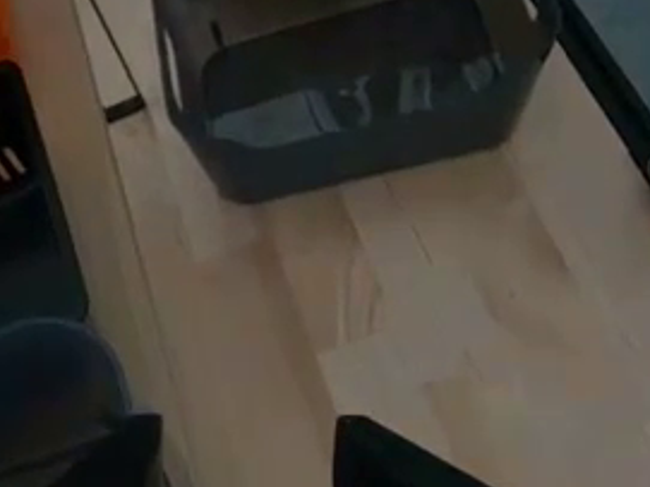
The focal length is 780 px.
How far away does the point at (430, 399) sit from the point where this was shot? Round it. 41 cm
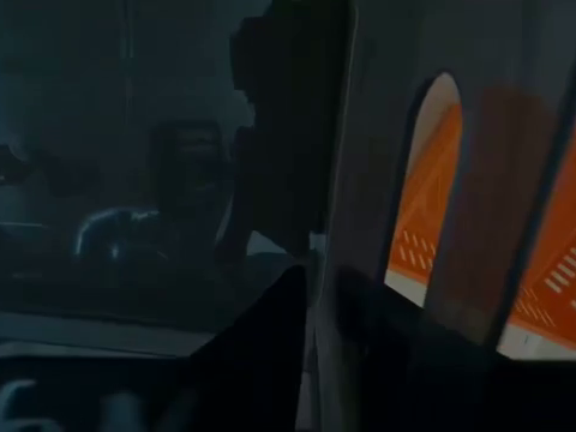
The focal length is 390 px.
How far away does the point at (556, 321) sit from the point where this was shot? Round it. 25 cm
